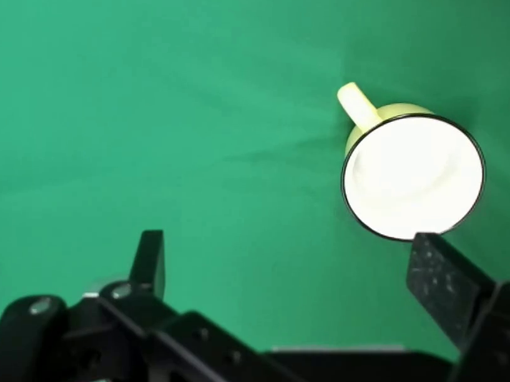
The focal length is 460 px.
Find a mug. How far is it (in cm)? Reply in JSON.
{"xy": [414, 164], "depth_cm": 38.3}
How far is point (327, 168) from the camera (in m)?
0.417
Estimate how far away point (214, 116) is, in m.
0.428
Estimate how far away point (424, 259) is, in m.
0.151
